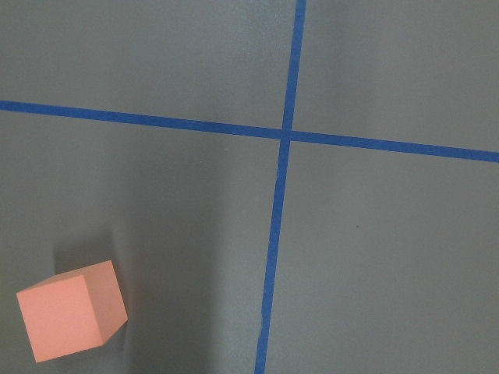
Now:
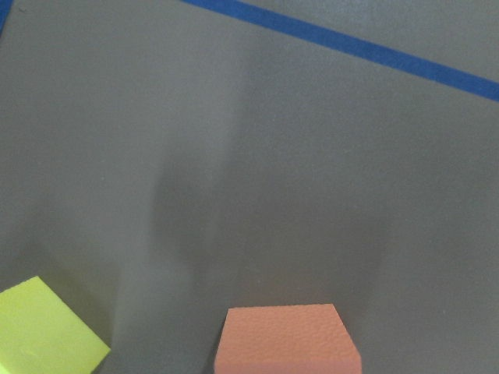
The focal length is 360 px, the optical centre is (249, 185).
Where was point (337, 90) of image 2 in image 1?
[88, 141]
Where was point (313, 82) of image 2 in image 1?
[75, 140]
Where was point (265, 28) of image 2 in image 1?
[42, 116]
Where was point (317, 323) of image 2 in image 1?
[87, 269]
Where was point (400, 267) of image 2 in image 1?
[144, 231]
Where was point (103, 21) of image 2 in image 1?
out of view
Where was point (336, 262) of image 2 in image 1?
[108, 236]
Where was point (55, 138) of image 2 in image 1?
out of view
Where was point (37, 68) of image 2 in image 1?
out of view
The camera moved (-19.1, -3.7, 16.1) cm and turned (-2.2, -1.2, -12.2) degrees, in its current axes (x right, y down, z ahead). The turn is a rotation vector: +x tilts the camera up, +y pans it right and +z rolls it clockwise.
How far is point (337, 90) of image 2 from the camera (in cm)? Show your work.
Match in image 1: (88, 141)
Lens distortion: small
Without the rotation = (88, 141) rotated by (2.2, 1.2, 12.2) degrees = (110, 95)
Shift in x = 110 - 337 = -227 px
Pixels from centre = 110 - 249 = -139 px
Depth = (focal length · move right - pixels from centre · move ahead) / shift = (360 · (-19.1) - (-139) · 16.1) / (-227) = (-6876 - (-2237.9)) / (-227) = -4638.1 / (-227) = 20.4 cm
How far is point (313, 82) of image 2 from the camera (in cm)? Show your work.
Match in image 1: (75, 140)
Lens distortion: small
Without the rotation = (75, 140) rotated by (2.2, 1.2, 12.2) degrees = (98, 92)
Shift in x = 98 - 313 = -215 px
Pixels from centre = 98 - 249 = -151 px
Depth = (focal length · move right - pixels from centre · move ahead) / shift = (360 · (-19.1) - (-151) · 16.1) / (-215) = (-6876 - (-2431.1)) / (-215) = -4444.9 / (-215) = 20.7 cm
